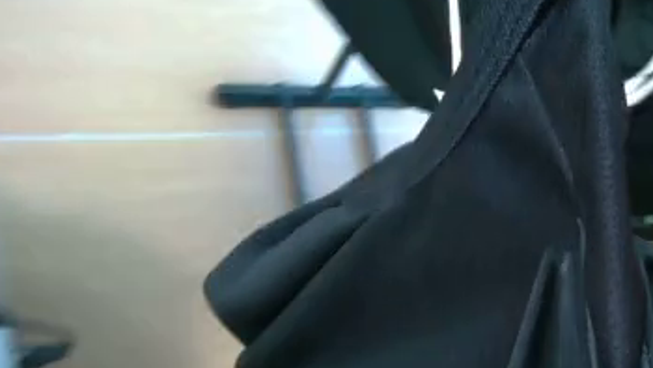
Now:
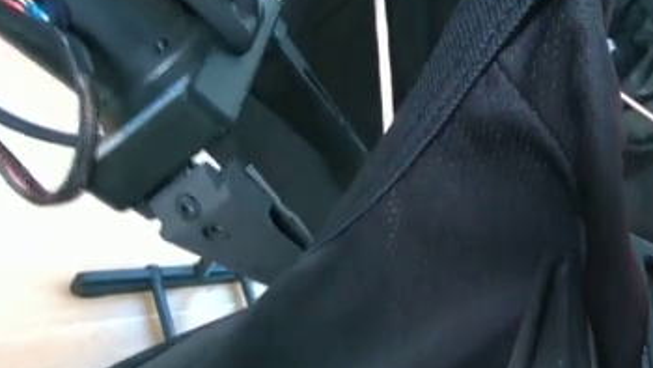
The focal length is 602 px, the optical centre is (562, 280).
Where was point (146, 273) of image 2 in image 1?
[275, 91]
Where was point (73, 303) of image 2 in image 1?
[214, 112]
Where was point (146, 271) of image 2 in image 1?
[275, 89]
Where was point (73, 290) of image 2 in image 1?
[214, 100]
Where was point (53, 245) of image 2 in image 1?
[197, 55]
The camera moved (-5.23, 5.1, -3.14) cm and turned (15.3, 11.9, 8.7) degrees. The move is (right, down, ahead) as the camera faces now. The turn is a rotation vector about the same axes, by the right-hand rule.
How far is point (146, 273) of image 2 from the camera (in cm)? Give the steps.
Same point in image 1: (275, 91)
Lens distortion: too large to triangulate
Depth ≈ 112.8 cm
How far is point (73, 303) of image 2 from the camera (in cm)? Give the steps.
Same point in image 1: (214, 112)
Lens distortion: too large to triangulate
Depth ≈ 103.3 cm
